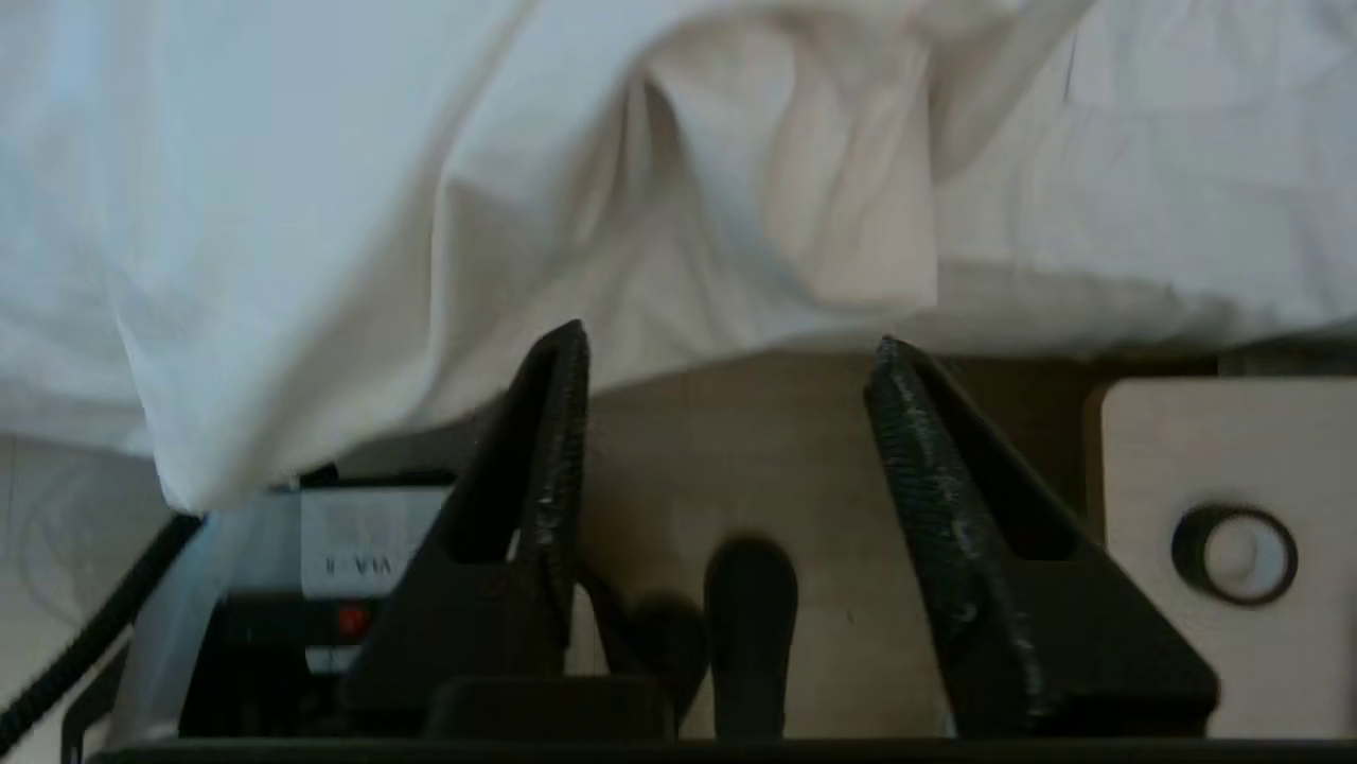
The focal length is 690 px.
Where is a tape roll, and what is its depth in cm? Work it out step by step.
Position in the image: (1236, 560)
Edges: (1223, 600), (1246, 508)
Size in the image = √((1246 − 1223)² + (600 − 508)²) = 95 px
Real size ≈ 5.2 cm
Distance from the camera = focal length × real size / size in the image = 690 × 5.2 / 95 = 37.8 cm
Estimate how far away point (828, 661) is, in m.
0.902
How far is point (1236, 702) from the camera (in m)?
0.378
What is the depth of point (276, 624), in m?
0.643
